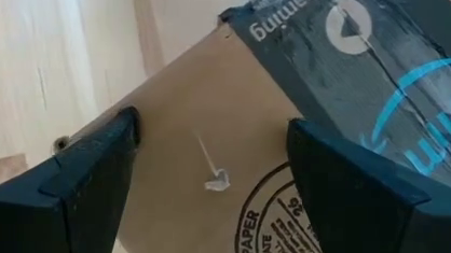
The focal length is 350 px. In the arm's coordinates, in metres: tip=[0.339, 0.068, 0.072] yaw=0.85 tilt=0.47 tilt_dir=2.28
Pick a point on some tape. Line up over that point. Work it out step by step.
Tape: at (378, 84)
Where the gripper would land: (206, 136)
Error right in the image ≈ 0.053 m
Error up in the image ≈ 0.016 m
Image right, in the arm's axes = (cos(yaw), sin(yaw)) = (cos(0.85), sin(0.85)) = (0.660, 0.751)
Image up, in the arm's axes = (-sin(yaw), cos(yaw)) = (-0.751, 0.660)
Move = error right × image right + error up × image up = 0.053 × (0.660, 0.751) + 0.016 × (-0.751, 0.660) = (0.023, 0.050) m
Goal = tip + move = (0.339, 0.068) + (0.023, 0.050) = (0.362, 0.118) m
Distance to move = √(0.023² + 0.050²) = 0.055 m
Already lined up (within 0.02 m)? 0.055 ≥ 0.02, so no
